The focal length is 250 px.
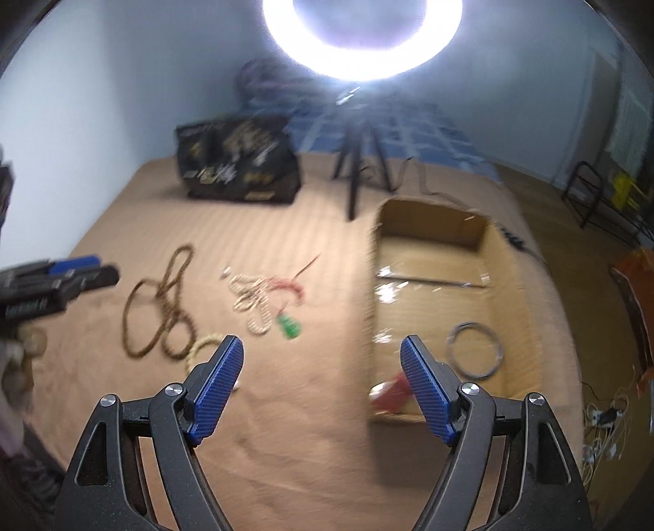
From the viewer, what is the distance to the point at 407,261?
316mm

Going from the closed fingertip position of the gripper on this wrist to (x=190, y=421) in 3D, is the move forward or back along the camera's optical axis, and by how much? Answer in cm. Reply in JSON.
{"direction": "back", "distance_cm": 6.7}

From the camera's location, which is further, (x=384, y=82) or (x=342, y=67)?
(x=384, y=82)

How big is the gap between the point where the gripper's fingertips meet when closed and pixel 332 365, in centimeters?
12.4

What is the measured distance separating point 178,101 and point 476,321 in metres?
0.989

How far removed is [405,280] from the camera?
298mm

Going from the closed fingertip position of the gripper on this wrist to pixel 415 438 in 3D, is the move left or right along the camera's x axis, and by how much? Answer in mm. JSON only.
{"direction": "right", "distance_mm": 87}

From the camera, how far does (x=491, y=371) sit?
8.36 inches

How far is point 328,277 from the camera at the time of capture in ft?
1.023

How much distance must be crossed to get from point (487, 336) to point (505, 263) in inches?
3.66

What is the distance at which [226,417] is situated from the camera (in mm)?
203

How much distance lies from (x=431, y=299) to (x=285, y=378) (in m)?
0.188

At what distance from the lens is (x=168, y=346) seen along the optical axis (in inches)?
9.74

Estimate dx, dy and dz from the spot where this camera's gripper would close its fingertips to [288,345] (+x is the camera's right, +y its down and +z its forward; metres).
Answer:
(-0.036, 0.040, 0.124)

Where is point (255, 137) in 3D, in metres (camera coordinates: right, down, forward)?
(-0.105, -0.212, 0.349)

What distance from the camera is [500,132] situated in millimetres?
1184

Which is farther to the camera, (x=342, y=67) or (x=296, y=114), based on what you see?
(x=296, y=114)

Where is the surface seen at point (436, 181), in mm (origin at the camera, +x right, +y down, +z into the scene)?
(244, -192, 471)

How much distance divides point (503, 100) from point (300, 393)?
6.140 ft

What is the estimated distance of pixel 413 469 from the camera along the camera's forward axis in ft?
0.546

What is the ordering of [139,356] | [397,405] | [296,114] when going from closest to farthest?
[397,405]
[139,356]
[296,114]

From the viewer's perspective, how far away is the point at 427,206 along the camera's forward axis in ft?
1.009

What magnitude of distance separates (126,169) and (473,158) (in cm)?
100.7

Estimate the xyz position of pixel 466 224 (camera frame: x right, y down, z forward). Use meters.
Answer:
(0.204, -0.067, 0.309)

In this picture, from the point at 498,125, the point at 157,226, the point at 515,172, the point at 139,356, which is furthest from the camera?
the point at 515,172

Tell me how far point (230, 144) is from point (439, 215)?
1.130 ft

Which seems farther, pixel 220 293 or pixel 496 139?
pixel 496 139
